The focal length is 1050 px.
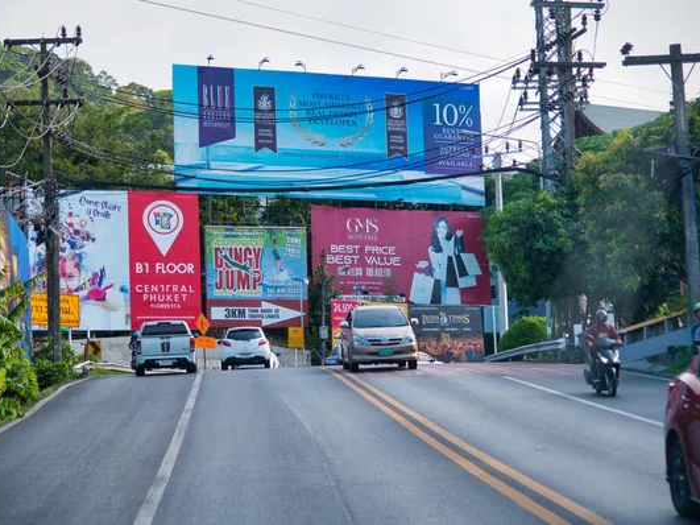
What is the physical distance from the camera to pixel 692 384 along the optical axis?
880cm

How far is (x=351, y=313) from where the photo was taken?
28.6 m

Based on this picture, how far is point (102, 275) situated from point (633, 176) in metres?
33.1

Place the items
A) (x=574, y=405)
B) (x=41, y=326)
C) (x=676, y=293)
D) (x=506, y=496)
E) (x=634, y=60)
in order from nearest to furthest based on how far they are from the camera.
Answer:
1. (x=506, y=496)
2. (x=574, y=405)
3. (x=634, y=60)
4. (x=676, y=293)
5. (x=41, y=326)

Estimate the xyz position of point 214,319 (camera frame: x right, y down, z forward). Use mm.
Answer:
(-7526, 3178, 58102)

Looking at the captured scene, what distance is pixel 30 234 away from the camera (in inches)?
2171

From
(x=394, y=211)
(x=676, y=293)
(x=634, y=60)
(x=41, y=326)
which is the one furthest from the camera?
(x=394, y=211)

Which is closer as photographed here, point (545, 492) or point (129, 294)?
point (545, 492)

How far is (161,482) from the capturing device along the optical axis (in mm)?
11351

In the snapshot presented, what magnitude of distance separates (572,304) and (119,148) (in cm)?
4102

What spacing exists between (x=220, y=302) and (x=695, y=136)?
3417 centimetres

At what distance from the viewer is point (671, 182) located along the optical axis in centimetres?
2847

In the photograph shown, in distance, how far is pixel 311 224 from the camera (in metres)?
59.5

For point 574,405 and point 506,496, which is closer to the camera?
point 506,496

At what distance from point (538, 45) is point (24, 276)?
19.1 meters

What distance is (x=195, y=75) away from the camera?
56.1 metres

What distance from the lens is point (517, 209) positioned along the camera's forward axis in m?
37.5

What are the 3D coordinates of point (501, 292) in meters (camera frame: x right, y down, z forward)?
(7.57, 1.48, 52.53)

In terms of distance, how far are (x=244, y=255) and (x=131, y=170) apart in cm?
1647

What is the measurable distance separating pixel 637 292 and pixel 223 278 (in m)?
29.0

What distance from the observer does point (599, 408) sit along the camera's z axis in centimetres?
1757

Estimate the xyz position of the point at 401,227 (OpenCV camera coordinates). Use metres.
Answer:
(3.03, -2.06, 61.88)
